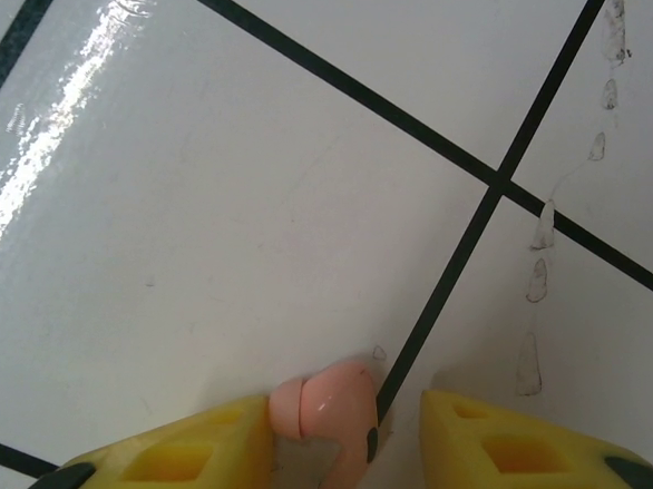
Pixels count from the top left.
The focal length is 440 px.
distance from camera to pixel <217, 89>? Approximately 9.1 cm.
Estimate how far from the lens pixel <526, 243> is. Looks like 10.3 cm.
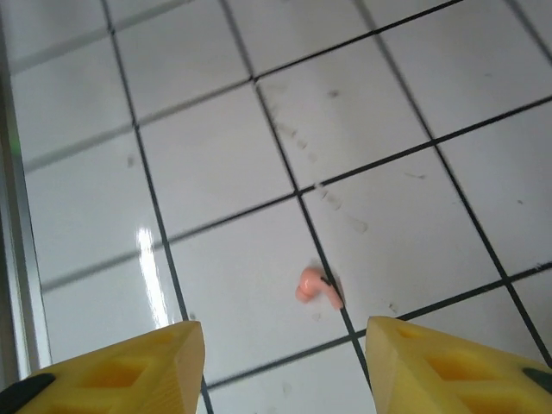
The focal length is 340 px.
distance from camera to pixel <239, 129>? Approximately 25.6 cm.
Estimate how far from the lens pixel <486, 25> is. Looks like 25.0 cm.
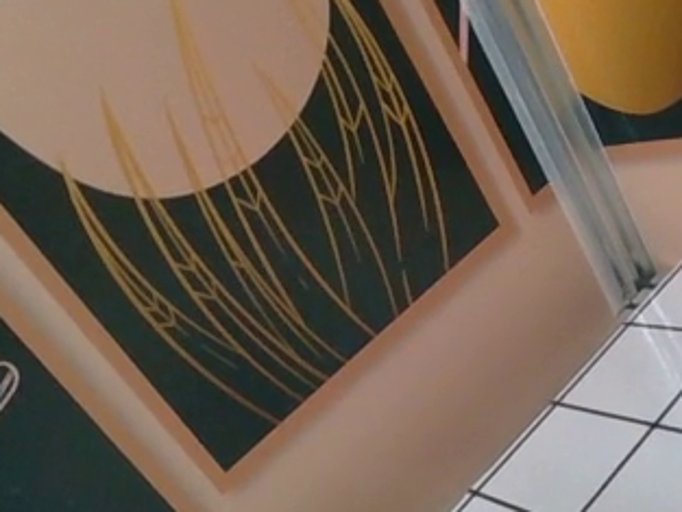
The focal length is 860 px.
distance from camera to pixel <55, 72>? Approximately 57.0 cm.
Estimate how far from the lens pixel <321, 286> is. Looks like 65.8 cm.
